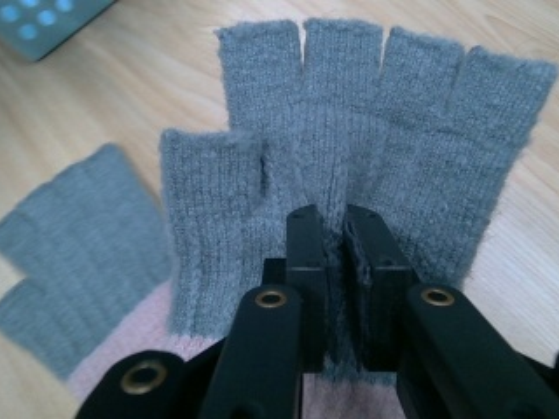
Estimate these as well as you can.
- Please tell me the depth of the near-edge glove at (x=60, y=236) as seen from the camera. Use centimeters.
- 22.6cm
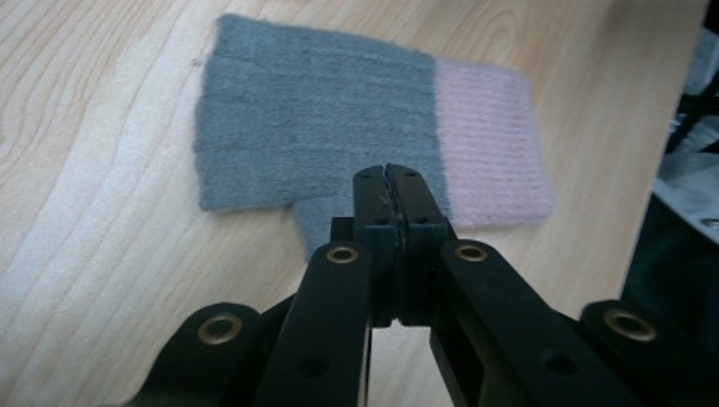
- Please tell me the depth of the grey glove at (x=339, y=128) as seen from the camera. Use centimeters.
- 16.1cm
